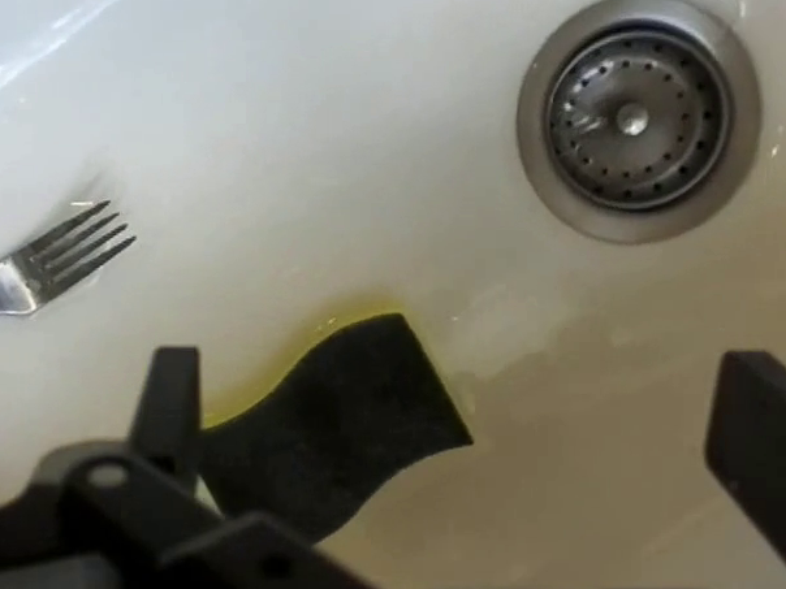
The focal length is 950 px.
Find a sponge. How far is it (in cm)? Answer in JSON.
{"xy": [355, 418], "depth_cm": 42.3}
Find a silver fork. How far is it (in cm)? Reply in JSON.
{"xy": [55, 261], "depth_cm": 42.3}
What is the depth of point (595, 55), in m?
0.429
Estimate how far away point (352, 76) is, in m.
0.419
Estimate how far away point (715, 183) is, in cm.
43.7
